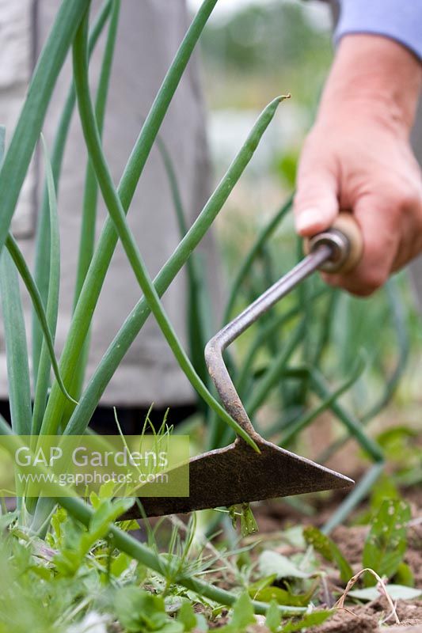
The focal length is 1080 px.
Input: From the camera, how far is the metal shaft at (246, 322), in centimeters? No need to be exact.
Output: Roughly 73 cm from the viewpoint.
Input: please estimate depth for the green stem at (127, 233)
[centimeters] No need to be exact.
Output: The camera is 57 cm from the green stem at (127, 233).
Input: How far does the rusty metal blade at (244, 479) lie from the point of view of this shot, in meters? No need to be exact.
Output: Approximately 0.63 m.
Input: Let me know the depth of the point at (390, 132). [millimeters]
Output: 934 mm from the camera.
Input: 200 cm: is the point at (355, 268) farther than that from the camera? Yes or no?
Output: no
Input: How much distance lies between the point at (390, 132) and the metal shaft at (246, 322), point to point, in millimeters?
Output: That's roughly 292 mm.
